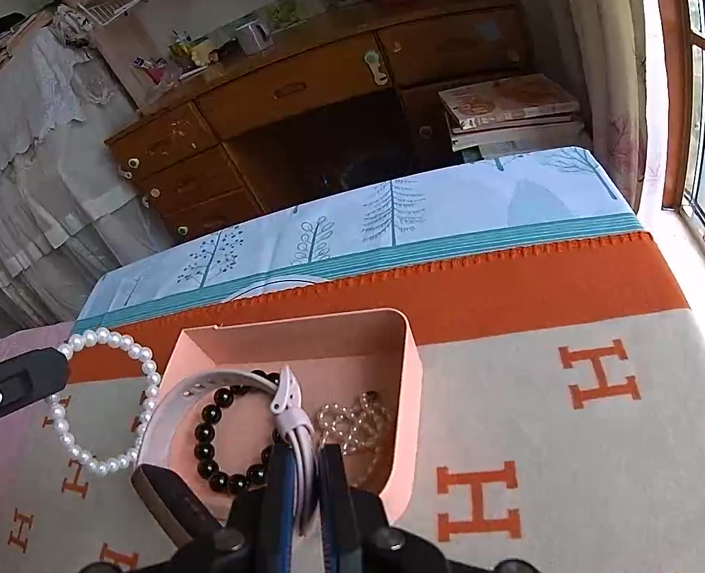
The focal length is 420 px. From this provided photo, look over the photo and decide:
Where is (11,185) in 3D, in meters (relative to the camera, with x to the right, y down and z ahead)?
(-1.205, -0.428, 1.122)

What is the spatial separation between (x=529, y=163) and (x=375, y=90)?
2.203 ft

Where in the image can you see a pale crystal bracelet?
(361,424)

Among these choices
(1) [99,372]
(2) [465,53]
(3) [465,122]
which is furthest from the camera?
(2) [465,53]

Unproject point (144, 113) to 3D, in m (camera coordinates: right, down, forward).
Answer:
(-0.593, -0.540, 1.066)

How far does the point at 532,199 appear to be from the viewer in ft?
1.150

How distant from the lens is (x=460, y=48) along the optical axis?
33.12 inches

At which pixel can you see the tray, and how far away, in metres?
(406, 396), 0.215 metres

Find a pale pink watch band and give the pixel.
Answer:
(200, 393)

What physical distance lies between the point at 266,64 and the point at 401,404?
961mm

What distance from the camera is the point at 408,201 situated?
407 mm

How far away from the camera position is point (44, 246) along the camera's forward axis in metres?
1.236

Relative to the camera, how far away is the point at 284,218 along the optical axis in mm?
463

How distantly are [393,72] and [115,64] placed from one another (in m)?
0.949

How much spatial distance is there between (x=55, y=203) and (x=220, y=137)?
2.051 ft

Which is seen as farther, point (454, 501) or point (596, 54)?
point (596, 54)

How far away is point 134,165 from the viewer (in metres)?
1.127

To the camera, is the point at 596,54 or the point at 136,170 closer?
the point at 596,54

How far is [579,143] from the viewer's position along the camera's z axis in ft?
2.217

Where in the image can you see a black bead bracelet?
(204, 446)

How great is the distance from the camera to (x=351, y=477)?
9.01 inches
